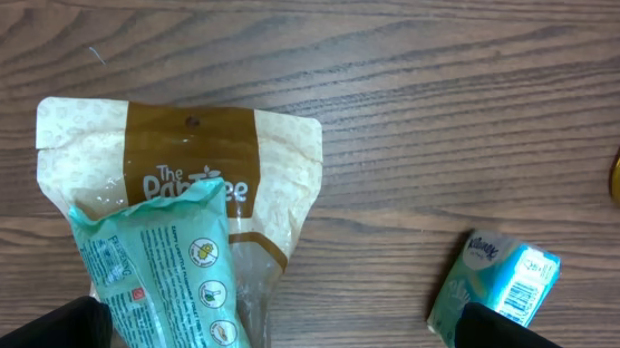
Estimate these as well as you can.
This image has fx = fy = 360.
- In this wrist-cam shot, is the small teal tissue packet near [503, 277] right of the fingers?
- yes
- hmm, the green packet near [153, 249]... left of my hand or right?
- left
- How far ahead of the fingertips, in the direction they point, is the green packet near [153, 249]? Answer in millimeters.
- about 61 mm
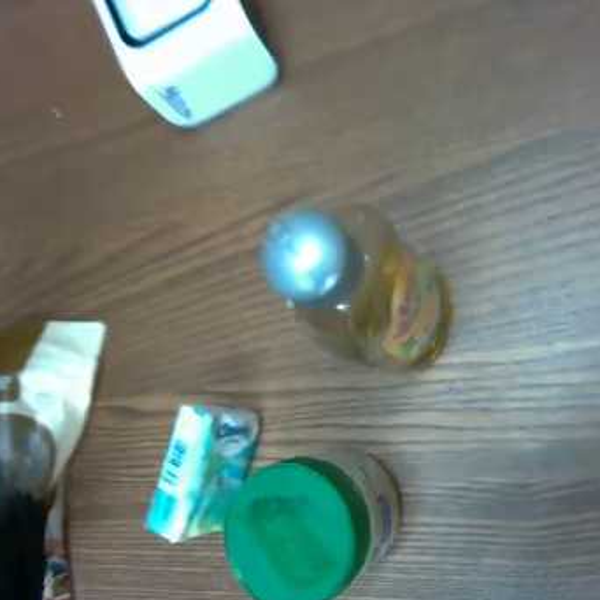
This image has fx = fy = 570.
- In this wrist-cam shot, is the teal packet near [213, 446] right of the fingers?
- no
- hmm, the green-lidded jar near [313, 514]... left of my hand or right?
- left
- How far ahead of the fingertips, in the direction they point, is the teal packet near [213, 446]? Answer in millimeters.
- about 186 mm
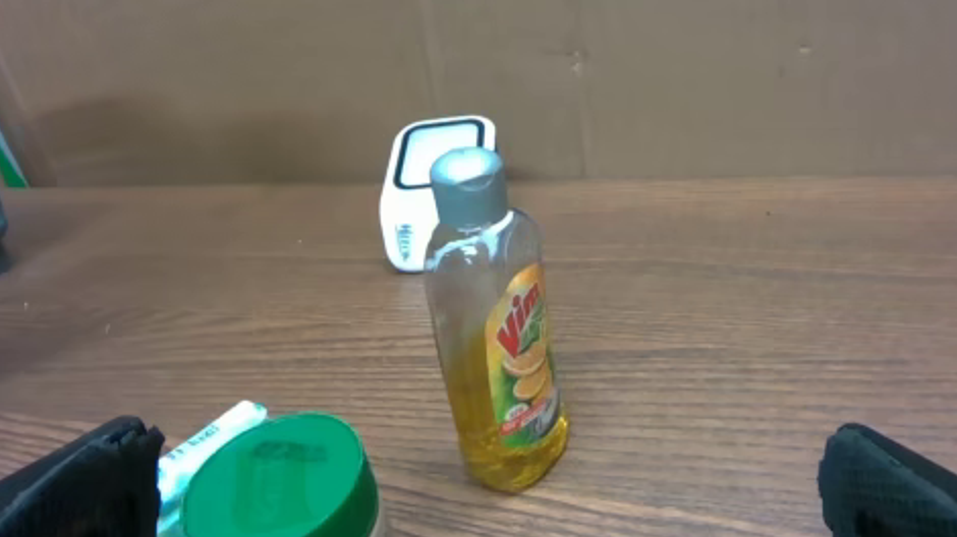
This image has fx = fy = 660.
- In this wrist-cam shot, is the lid near [279, 501] right of the fingers?
- no
- How far ahead of the fingertips, in the direction they point, is the lid near [279, 501]? Answer in millimeters.
- about 92 mm
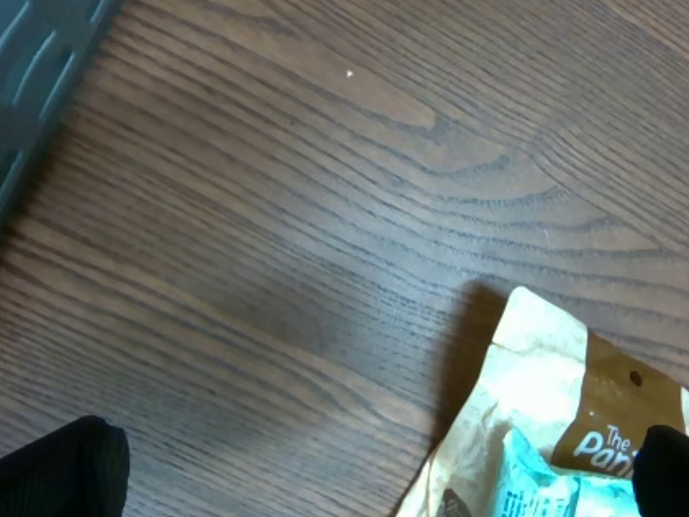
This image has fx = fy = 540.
- In this wrist-cam shot, is the green packet near [561, 512] right of the fingers?
- yes
- How far ahead of the fingertips, in the direction they point, is the green packet near [561, 512]? Answer in millimeters.
- about 65 mm
